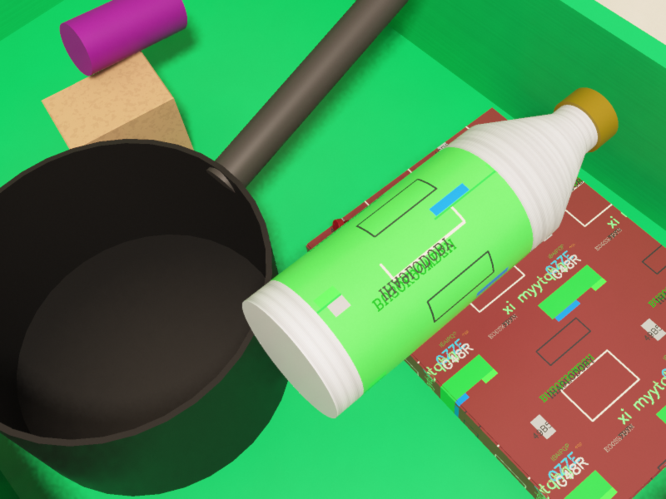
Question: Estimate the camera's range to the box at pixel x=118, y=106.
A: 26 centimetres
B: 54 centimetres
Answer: B

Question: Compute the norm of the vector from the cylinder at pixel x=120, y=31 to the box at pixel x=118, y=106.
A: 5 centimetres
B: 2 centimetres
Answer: A

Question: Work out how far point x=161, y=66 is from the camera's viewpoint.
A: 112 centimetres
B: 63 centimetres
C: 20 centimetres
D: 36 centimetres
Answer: B

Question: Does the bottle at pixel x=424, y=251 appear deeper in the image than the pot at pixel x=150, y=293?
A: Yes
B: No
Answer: B

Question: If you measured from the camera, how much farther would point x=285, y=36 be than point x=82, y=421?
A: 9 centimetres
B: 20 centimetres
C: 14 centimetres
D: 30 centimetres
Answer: C

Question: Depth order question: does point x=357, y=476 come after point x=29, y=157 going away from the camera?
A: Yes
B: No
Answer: B

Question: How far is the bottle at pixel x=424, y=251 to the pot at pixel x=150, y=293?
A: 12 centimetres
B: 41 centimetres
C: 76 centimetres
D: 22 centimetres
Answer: D

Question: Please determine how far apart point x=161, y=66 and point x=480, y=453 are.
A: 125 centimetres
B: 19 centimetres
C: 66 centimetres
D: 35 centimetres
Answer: D

